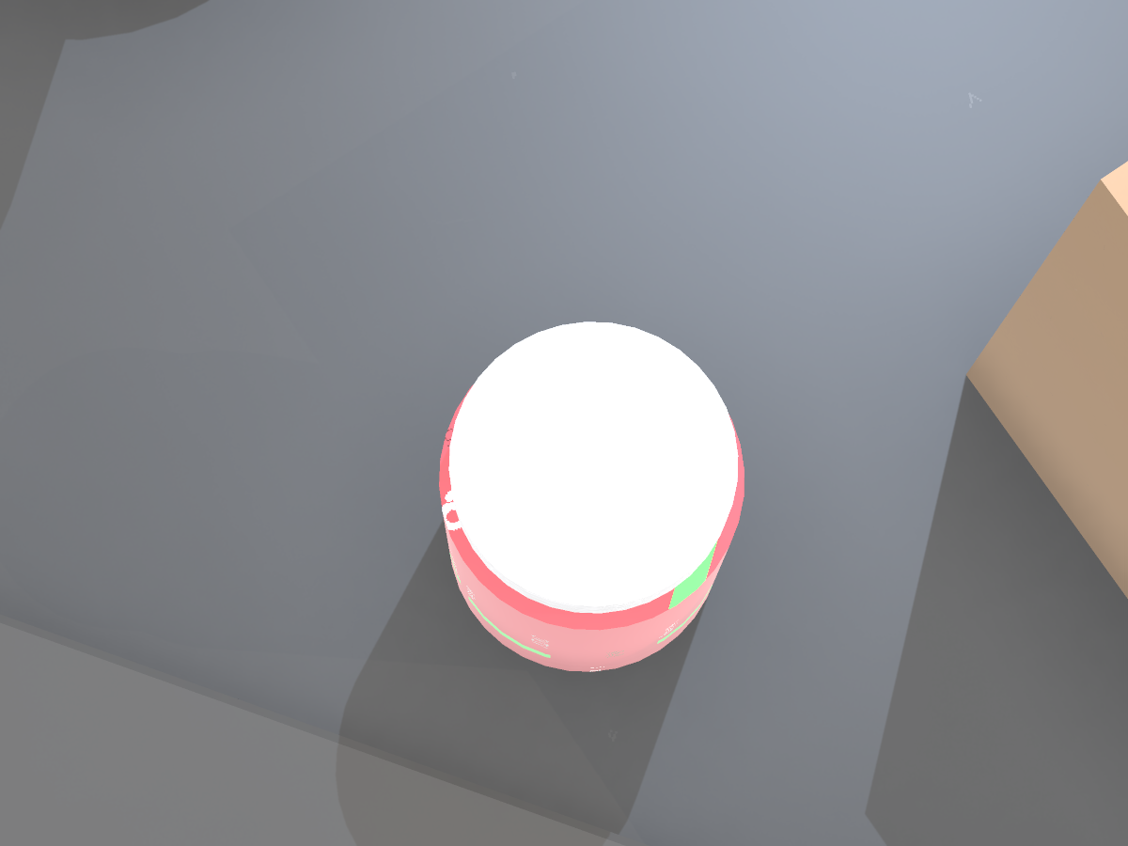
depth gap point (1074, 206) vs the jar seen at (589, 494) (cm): 12.1
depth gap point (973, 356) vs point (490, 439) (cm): 11.1
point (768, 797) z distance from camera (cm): 68.5
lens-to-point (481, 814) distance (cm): 67.2
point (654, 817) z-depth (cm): 68.4
